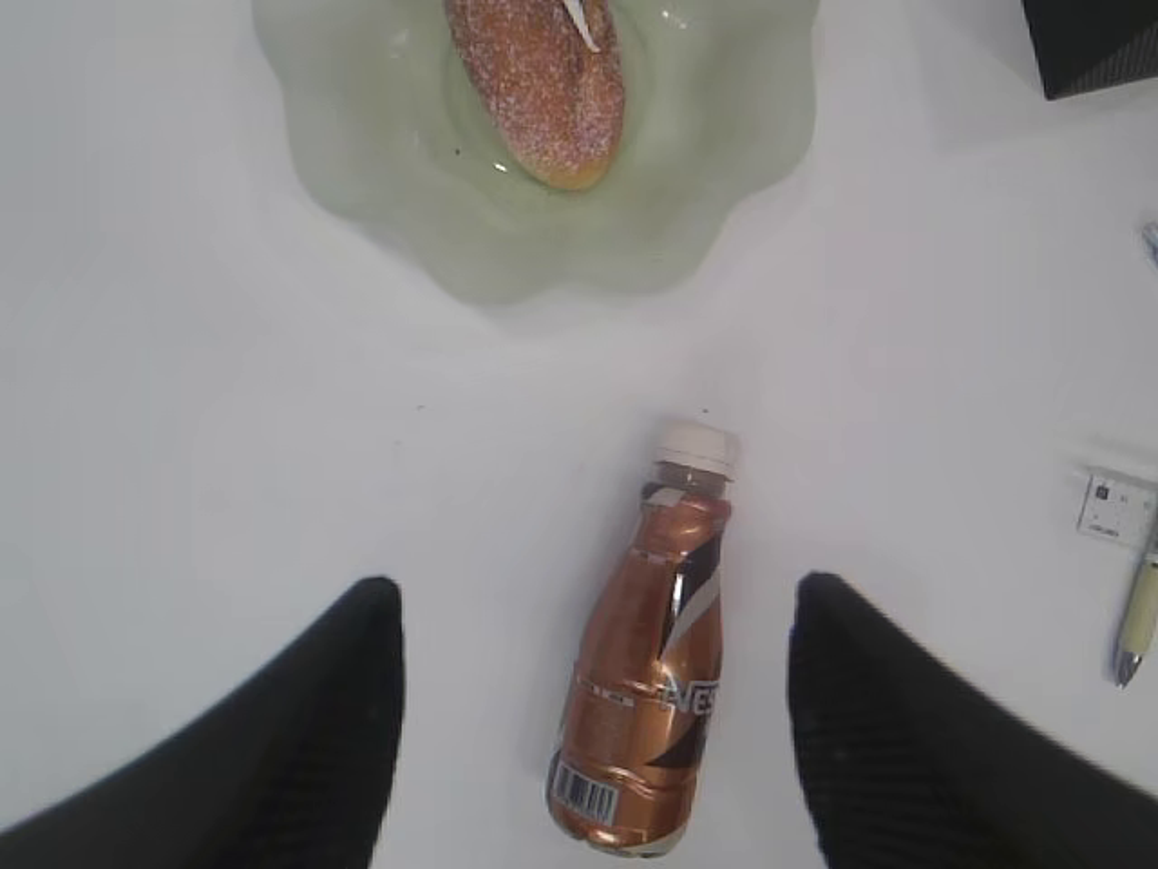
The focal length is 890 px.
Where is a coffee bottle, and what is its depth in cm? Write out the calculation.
Location: (655, 678)
Edge pixels: (586, 623), (721, 653)
Span in pixels = √((721 - 586)² + (653 - 623)²) = 138 px
True span ≈ 5.4 cm
Distance = focal length × true span / span in pixels = 890 × 5.4 / 138 = 34.8 cm
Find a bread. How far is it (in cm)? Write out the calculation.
Location: (536, 82)
Edge pixels: (478, 95), (625, 95)
Span in pixels = 625 - 478 = 147 px
True span ≈ 5.8 cm
Distance = focal length × true span / span in pixels = 890 × 5.8 / 147 = 35.1 cm
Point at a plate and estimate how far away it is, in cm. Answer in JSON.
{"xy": [726, 145], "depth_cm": 36.7}
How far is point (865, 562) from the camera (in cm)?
39.1
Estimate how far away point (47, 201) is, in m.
0.395
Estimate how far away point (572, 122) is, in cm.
34.9
